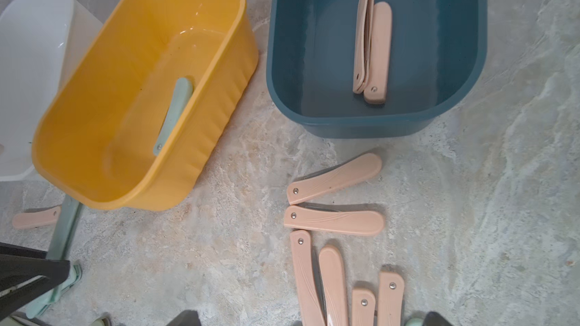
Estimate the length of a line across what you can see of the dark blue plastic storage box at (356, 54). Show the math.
True span ~ 16.6 cm
Endpoints: (267, 54), (486, 54)
Span in the image = 486 - 267 = 219 px
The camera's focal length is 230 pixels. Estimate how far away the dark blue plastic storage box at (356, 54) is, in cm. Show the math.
Distance = focal length * true span / span in the image = 230 * 16.6 / 219 = 17.4 cm
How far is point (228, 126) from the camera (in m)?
0.289
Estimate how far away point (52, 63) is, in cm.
38.3
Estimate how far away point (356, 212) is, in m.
0.225
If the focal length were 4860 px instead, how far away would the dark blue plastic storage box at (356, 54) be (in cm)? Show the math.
Distance = focal length * true span / span in the image = 4860 * 16.6 / 219 = 368.4 cm
